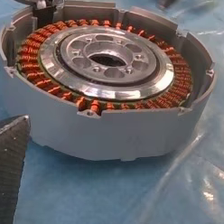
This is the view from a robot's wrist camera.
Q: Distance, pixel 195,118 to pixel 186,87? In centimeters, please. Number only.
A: 1.5
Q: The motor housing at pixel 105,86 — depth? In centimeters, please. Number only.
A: 13.6
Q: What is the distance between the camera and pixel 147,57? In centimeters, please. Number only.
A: 15.6
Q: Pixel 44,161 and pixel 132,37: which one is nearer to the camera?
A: pixel 44,161
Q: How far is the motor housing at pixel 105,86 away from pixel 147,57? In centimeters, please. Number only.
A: 3.1
